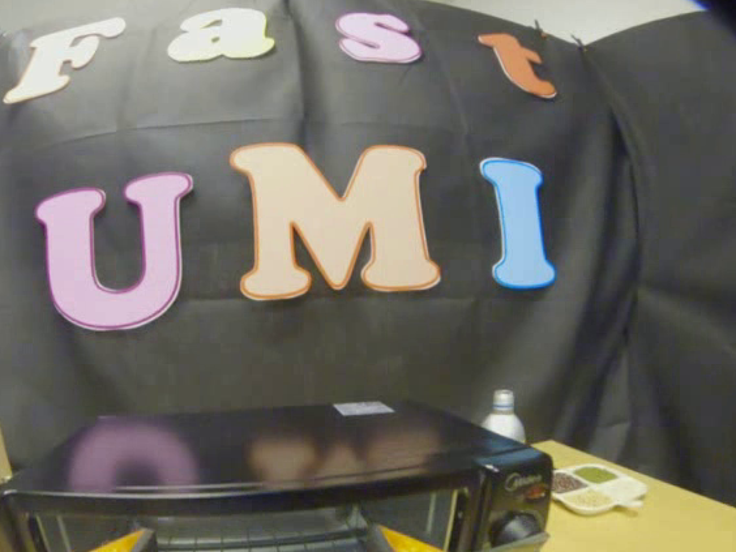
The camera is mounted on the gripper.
### Need depth of the point at 479,183 from the camera. No need to be exact.
87 cm

### Am I right that the point at 141,278 is closer to the camera than the point at 531,338, or not?
yep

### How far is the point at 289,120 from me, looking through this camera? No need to be exact.
78 cm

### How far does the point at 449,302 lie from the point of view of this shot? No need to be exact.
81 cm

### What's the distance between the point at 479,183 and the point at 17,423? No need to be exact.
106 cm

### Please tell me the depth of the point at 573,429 as seen from the camera. No need to be exact.
86 cm

